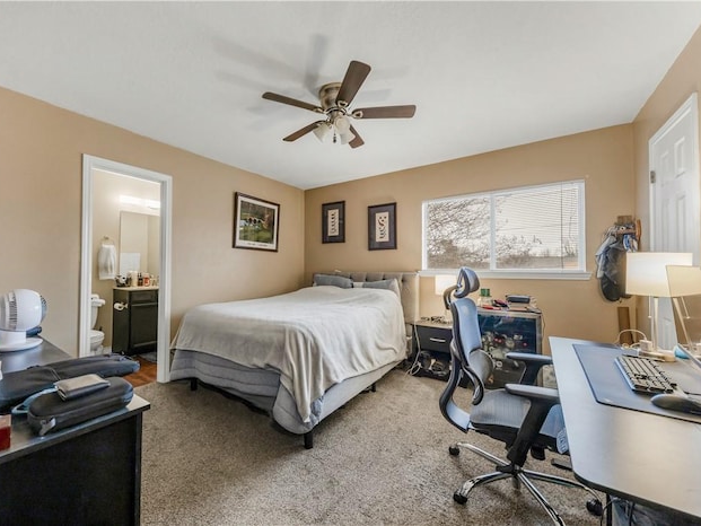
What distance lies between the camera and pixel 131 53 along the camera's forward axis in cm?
185

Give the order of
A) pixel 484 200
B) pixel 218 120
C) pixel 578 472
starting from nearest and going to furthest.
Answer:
pixel 578 472
pixel 218 120
pixel 484 200

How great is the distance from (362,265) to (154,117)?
2.93 m

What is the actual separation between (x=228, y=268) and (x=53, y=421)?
3.20 metres

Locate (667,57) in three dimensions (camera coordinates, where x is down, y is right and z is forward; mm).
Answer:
(-1300, 2000, 1895)

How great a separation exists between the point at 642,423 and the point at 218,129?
3.39 metres

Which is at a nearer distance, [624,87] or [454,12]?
[454,12]

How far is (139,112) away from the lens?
255 cm

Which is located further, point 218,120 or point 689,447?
point 218,120

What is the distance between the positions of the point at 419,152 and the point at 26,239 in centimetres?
369

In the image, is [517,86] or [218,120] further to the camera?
[218,120]

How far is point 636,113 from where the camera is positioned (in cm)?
260

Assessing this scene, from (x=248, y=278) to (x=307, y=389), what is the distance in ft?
8.06

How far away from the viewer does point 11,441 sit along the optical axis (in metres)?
0.71

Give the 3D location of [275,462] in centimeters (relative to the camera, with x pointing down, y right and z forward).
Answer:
(126, -47, 188)

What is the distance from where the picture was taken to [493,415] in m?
1.49

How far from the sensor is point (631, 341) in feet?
8.93

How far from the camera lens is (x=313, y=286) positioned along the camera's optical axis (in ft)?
15.0

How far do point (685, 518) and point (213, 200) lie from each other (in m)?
4.03

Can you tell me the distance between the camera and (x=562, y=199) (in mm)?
3129

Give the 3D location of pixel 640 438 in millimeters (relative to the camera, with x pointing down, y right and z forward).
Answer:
(492, 812, 841)

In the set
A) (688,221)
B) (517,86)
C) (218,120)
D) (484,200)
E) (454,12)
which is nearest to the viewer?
(454,12)

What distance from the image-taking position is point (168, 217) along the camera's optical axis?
10.4 feet
